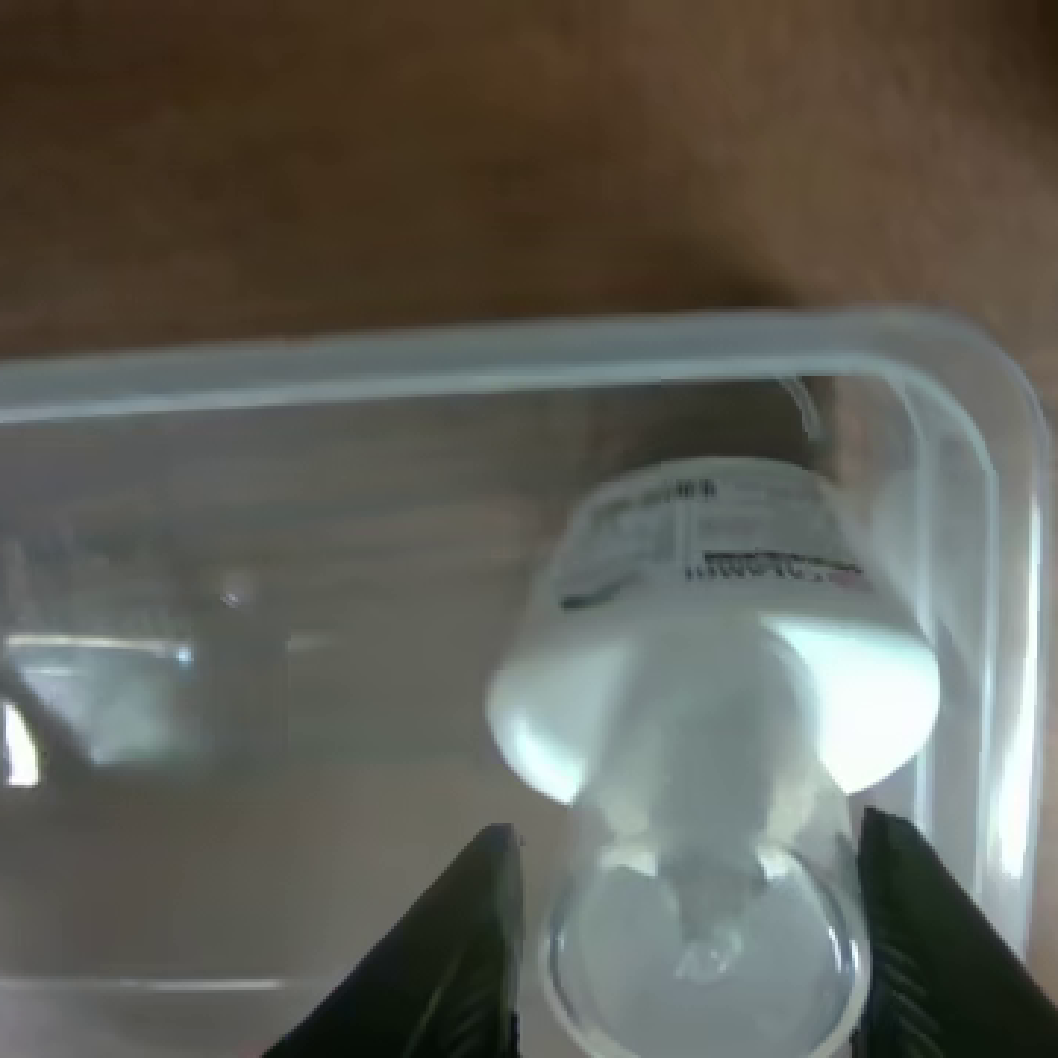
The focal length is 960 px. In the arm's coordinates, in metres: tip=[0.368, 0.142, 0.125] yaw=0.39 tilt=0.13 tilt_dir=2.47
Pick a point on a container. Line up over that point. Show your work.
Container: at (127, 577)
Where the gripper would land: (650, 876)
Gap right in the image ≈ -0.141 m
Gap up in the image ≈ -0.024 m (as if seen from straight overhead; perspective puts the point's pixel above the landing spot)
Image right, in the arm's axes = (cos(yaw), sin(yaw)) = (cos(0.39), sin(0.39)) = (0.925, 0.380)
Image up, in the arm's axes = (-sin(yaw), cos(yaw)) = (-0.380, 0.925)
Move = gap right × image right + gap up × image up = -0.141 × (0.925, 0.380) + (-0.024) × (-0.380, 0.925) = (-0.121, -0.076) m
Target = tip + move = (0.368, 0.142) + (-0.121, -0.076) = (0.247, 0.066) m
Distance to move = √((-0.121)² + (-0.076)²) = 0.143 m
Lined up before the move (within 0.02 m)? 0.143 ≥ 0.02, so no
